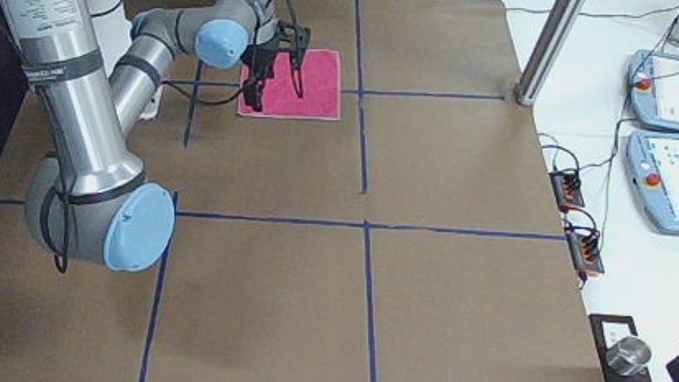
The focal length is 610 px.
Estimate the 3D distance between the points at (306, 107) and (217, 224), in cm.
38.8
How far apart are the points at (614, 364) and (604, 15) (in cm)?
121.7
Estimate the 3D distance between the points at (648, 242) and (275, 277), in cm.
85.1
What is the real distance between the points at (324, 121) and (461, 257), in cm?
44.5
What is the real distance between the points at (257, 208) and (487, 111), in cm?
61.3
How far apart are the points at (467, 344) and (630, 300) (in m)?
0.435
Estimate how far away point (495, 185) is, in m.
1.301
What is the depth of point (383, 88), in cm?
146.7
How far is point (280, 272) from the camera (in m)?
1.171
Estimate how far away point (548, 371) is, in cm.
105.6
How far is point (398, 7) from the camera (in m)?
1.657
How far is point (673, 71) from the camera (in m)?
1.778
